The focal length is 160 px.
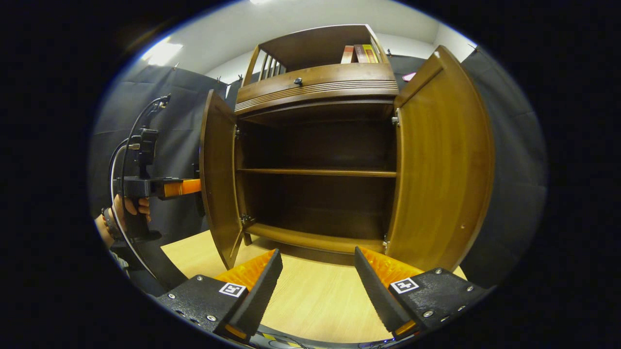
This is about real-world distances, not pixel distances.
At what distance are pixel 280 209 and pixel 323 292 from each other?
586 mm

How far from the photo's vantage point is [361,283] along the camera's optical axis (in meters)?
0.38

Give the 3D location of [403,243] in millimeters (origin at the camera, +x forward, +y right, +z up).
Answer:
(269, 200, -160)

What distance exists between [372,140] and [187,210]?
5.119ft

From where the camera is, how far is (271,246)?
2.059 feet

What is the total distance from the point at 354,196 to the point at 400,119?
563 mm

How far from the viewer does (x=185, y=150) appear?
3.121ft

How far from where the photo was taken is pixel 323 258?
1.779ft

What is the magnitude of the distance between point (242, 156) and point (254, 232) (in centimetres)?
36.4

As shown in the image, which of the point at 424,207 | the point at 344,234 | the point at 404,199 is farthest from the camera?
the point at 344,234

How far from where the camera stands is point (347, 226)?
2.093 ft

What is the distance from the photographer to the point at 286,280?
40.6 centimetres

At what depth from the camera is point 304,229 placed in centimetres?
61.6

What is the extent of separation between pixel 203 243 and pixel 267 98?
795 mm

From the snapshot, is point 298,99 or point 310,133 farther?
point 310,133

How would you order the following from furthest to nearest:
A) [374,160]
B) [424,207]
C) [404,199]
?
1. [374,160]
2. [404,199]
3. [424,207]

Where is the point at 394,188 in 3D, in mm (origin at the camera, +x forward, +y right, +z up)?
(412, 243, -33)

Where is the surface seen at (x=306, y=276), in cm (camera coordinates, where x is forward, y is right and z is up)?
(43.3, -1.9, -38.1)

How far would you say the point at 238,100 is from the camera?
1.669 ft

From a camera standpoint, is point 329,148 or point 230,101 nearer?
point 329,148

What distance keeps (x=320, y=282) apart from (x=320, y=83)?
0.72m

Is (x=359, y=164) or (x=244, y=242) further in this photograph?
(x=359, y=164)

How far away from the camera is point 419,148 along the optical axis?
0.23 meters
